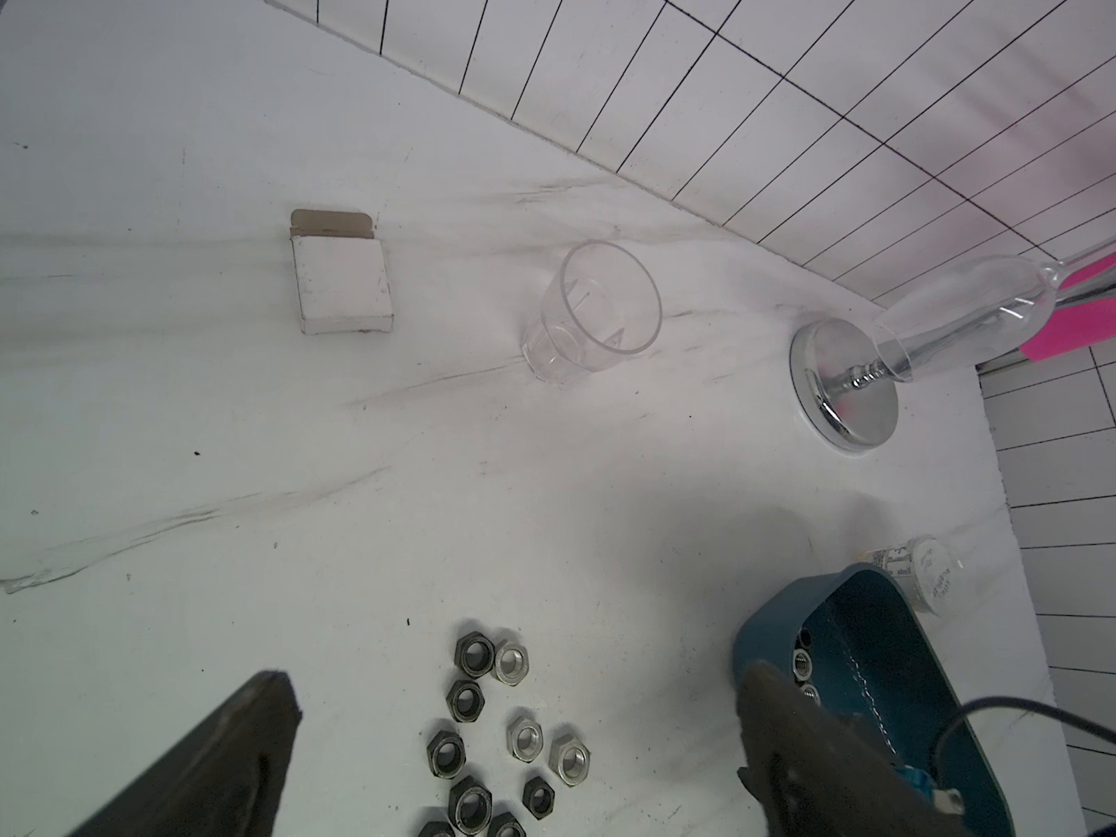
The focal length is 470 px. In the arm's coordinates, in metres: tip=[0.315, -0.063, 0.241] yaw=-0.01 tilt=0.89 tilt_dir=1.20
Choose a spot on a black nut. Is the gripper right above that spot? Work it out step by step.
Black nut: at (462, 699)
Spot straight below the gripper: (349, 626)
Gap right in the picture ≈ 0.074 m
Gap up in the picture ≈ -0.042 m
Picture right, in the arm's axes = (cos(yaw), sin(yaw)) = (cos(-0.01), sin(-0.01)) = (1.000, -0.010)
Picture up, in the arm's axes = (-sin(yaw), cos(yaw)) = (0.010, 1.000)
Move = gap right × picture right + gap up × picture up = 0.074 × (1.000, -0.010) + (-0.042) × (0.010, 1.000) = (0.074, -0.043) m
Target = tip + move = (0.315, -0.063) + (0.074, -0.043) = (0.389, -0.106) m
Length of the move = √(0.074² + (-0.043)²) = 0.086 m
Lined up (within 0.02 m)? 0.086 ≥ 0.02, so no
